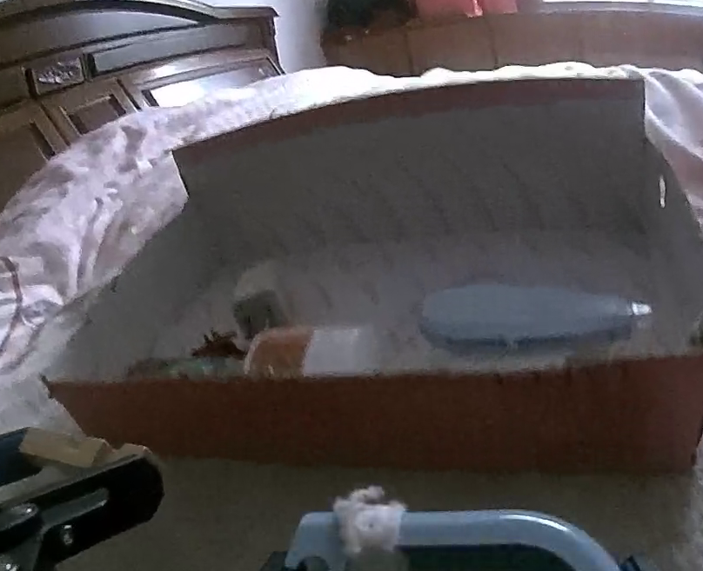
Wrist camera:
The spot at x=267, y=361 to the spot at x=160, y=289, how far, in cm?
15.6
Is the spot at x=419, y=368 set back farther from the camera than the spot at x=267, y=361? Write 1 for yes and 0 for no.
1
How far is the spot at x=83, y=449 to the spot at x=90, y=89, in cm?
132.8
